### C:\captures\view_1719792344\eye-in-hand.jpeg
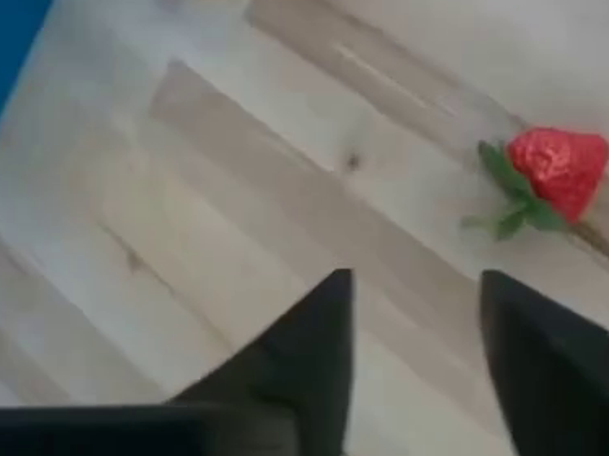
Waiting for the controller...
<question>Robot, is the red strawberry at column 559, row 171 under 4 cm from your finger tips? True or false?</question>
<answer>false</answer>
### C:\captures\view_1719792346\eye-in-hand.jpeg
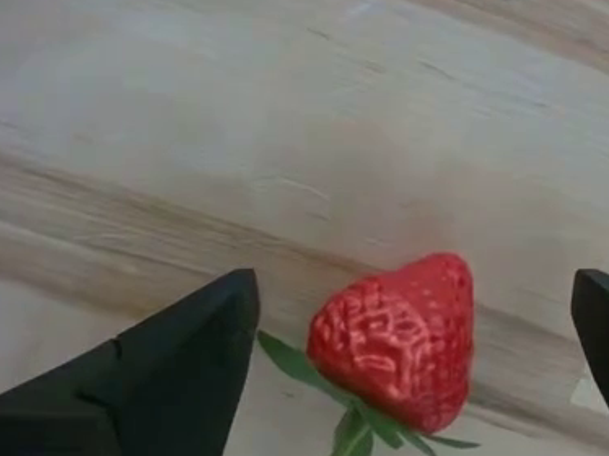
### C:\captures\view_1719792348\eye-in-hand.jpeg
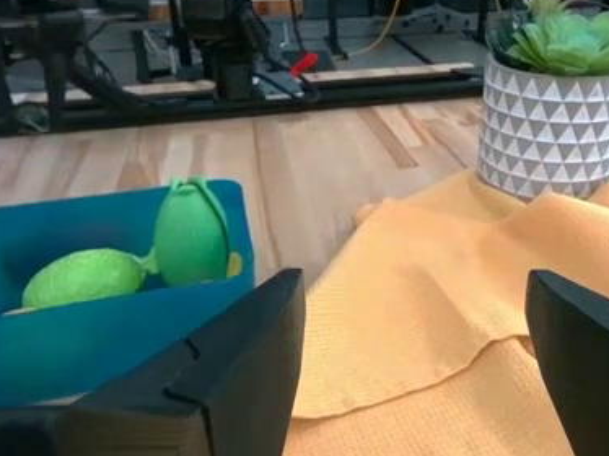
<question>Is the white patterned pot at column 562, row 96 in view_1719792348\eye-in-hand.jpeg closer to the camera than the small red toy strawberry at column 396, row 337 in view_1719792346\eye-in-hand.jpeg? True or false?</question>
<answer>false</answer>
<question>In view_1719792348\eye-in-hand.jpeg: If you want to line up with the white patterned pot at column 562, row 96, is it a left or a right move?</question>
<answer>right</answer>
